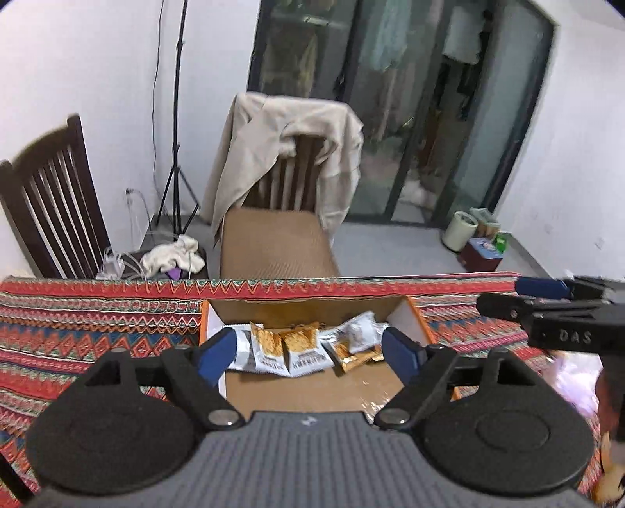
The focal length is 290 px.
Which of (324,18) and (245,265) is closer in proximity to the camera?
(245,265)

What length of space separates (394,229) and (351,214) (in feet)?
1.211

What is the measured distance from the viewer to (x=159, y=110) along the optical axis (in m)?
1.186

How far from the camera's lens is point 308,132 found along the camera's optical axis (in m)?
0.981

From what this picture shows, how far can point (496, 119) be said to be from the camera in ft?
5.931

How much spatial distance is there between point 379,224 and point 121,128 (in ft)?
6.101

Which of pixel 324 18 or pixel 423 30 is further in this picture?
pixel 423 30

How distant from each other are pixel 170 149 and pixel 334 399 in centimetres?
149.6

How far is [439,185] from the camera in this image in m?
2.373

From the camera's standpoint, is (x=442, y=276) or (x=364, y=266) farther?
(x=364, y=266)

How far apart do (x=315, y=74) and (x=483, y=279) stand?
1.566m

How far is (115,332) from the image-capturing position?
1.249ft

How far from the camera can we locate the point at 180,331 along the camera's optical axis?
0.415m

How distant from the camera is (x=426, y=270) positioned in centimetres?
187.2

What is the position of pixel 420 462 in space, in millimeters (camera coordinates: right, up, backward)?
(21, -38, -43)

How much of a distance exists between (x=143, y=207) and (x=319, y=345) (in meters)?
1.383

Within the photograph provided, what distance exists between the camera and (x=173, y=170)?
1440mm

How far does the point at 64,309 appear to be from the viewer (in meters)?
0.377

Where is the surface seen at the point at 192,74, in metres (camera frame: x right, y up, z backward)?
(-0.593, 0.939, -1.167)

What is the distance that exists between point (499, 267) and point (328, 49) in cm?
205.3

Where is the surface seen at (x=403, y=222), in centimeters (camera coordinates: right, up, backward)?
(76.1, 31.6, -229.9)

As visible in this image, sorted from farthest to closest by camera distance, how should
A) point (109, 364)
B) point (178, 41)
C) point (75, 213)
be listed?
point (178, 41)
point (75, 213)
point (109, 364)

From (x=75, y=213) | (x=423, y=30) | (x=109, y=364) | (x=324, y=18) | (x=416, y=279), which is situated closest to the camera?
(x=109, y=364)
